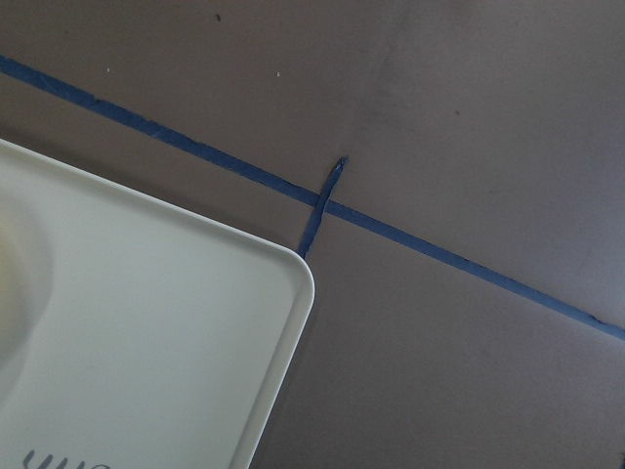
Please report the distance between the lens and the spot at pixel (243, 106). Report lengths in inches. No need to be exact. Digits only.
13
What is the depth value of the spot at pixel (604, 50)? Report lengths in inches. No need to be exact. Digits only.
16
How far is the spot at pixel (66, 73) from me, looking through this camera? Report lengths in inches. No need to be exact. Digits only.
11
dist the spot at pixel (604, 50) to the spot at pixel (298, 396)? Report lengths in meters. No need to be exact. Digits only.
0.40
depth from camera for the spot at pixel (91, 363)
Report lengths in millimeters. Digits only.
301
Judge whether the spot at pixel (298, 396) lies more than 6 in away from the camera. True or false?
True
